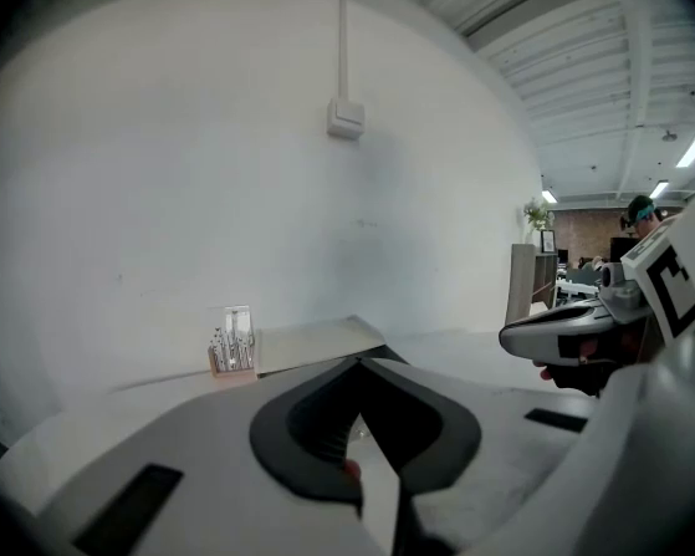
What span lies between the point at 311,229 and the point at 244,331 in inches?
10.36

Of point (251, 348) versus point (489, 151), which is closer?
point (251, 348)

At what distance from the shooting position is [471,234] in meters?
0.636

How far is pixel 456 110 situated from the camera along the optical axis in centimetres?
54.5

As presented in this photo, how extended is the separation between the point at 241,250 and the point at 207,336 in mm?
196

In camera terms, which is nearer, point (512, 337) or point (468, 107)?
point (512, 337)

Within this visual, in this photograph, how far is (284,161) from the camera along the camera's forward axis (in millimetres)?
359

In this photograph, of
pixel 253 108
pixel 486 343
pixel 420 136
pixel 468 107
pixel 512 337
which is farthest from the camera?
pixel 468 107

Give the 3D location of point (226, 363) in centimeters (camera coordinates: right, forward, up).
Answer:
(-25.5, 34.6, -18.2)

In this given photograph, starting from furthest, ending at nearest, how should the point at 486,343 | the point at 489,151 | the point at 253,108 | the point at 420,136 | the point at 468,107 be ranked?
the point at 489,151
the point at 468,107
the point at 420,136
the point at 486,343
the point at 253,108

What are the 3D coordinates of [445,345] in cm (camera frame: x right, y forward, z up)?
(26.1, 45.4, -18.3)

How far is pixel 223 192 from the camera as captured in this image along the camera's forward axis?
0.323 meters

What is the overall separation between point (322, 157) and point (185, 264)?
1.229ft

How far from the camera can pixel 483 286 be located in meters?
0.709

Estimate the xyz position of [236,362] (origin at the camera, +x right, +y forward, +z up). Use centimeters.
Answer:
(-23.5, 35.5, -18.0)

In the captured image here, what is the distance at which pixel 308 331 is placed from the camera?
40.5 centimetres

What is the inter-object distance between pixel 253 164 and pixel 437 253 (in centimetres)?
56.3

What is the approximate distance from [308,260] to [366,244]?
5.85 inches

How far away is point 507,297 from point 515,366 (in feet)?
2.478

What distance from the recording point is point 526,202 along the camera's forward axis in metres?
0.882

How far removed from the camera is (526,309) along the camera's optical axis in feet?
2.527

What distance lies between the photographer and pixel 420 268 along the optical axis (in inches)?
21.43

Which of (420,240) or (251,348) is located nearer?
(251,348)
